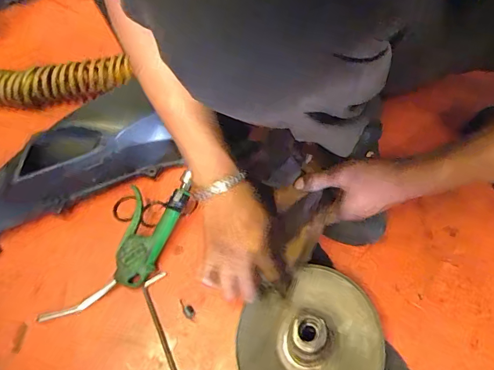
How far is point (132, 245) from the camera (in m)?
0.45
